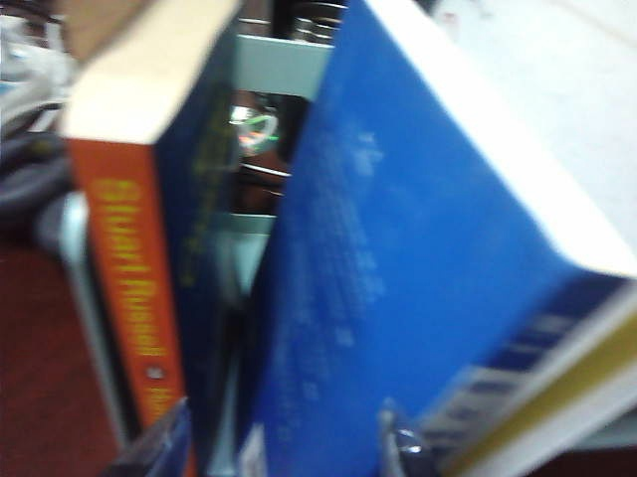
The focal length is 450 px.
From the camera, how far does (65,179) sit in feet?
1.215

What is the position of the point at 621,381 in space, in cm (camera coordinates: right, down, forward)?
(8.7, 4.2, 13.4)

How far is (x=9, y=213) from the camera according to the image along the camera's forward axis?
0.345 m

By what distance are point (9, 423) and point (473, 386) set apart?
28.9 cm

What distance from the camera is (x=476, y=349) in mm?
76

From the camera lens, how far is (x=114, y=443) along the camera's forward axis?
10.42 inches

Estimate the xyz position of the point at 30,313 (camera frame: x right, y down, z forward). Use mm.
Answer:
(-211, 53, 323)

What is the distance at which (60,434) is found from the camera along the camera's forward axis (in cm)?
26.1

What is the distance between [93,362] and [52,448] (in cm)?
5.8

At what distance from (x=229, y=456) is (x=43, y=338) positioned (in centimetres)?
15.6

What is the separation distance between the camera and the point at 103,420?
273 mm

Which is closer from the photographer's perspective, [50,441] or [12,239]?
[50,441]

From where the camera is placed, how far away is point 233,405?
0.279m

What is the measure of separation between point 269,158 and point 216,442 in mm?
313

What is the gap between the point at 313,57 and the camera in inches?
11.78

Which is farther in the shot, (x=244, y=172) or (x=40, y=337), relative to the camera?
(x=244, y=172)

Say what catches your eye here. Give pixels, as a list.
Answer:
- blue cover (397, 258)
